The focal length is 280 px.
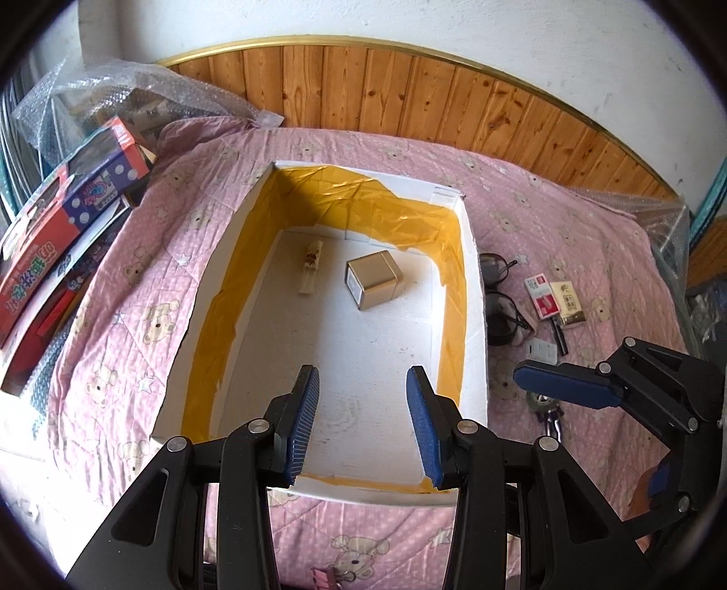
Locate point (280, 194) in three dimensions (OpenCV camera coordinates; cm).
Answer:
(-9.9, -13.3, 32.3)

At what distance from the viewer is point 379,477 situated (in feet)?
0.79

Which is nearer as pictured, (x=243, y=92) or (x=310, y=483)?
(x=310, y=483)

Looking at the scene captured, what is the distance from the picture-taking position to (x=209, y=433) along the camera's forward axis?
0.732ft

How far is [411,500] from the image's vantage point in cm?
13.9

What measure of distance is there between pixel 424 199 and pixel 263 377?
0.881ft

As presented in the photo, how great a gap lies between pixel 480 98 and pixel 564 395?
0.62m

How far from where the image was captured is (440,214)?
31.8cm

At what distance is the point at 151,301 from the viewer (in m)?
0.30

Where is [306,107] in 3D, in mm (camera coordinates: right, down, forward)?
(-120, -442, 521)

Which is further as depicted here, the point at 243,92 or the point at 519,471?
the point at 243,92

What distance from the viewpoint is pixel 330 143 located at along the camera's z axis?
1.711 feet

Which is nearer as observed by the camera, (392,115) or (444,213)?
(444,213)

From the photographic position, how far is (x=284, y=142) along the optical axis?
51.1 cm

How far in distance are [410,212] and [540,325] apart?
0.820 ft

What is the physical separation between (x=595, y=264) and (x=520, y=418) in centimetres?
40.5

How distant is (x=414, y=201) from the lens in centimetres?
31.1
